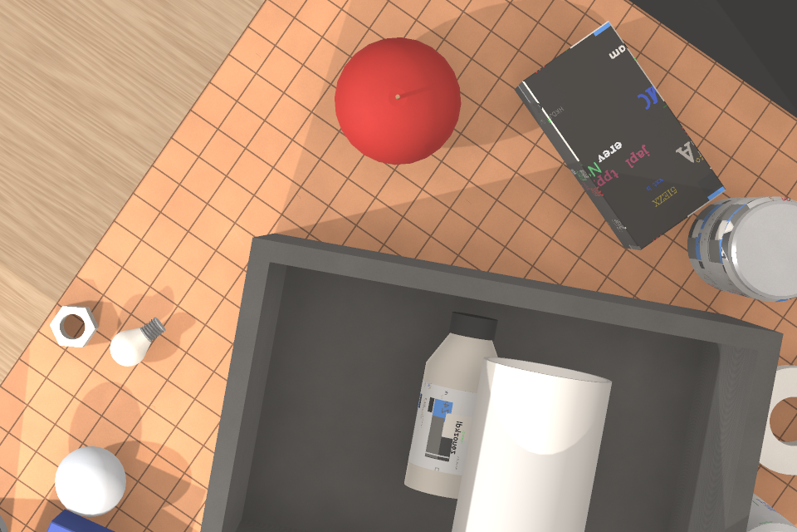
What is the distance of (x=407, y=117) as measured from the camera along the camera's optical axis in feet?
3.438

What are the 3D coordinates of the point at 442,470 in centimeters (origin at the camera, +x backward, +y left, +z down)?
(-107.3, -2.7, 12.8)

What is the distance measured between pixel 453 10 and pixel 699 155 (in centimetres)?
19.2

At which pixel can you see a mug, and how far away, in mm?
[531,448], 1013 mm

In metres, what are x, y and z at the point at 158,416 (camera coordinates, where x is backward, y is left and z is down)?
(-1.126, 0.157, 0.099)

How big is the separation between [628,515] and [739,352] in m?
0.172

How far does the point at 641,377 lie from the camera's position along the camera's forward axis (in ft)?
3.682

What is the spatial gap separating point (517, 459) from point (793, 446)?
0.207 m

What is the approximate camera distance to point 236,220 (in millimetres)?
1122

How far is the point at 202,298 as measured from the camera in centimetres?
112.4

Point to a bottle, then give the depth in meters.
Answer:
[448, 406], 1.073 meters

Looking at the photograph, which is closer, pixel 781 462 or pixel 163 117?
pixel 781 462

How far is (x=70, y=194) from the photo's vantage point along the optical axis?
185.6 cm

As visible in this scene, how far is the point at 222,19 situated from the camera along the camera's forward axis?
1849mm

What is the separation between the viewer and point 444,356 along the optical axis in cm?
108.1

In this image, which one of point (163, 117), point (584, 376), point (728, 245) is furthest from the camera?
point (163, 117)

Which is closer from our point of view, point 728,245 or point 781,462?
point 728,245

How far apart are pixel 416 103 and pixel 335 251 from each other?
0.127 m

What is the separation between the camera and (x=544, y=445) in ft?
3.322
